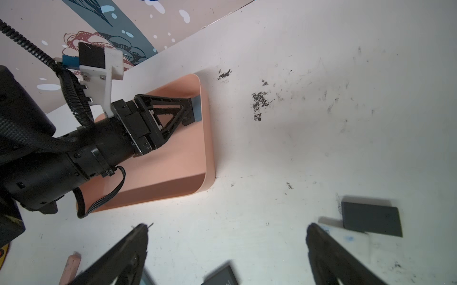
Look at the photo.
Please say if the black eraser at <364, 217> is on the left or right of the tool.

Right.

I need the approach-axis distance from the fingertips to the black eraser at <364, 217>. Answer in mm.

About 52 mm.

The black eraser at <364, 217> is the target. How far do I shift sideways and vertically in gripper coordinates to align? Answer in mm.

Right: 138 mm / down: 49 mm.

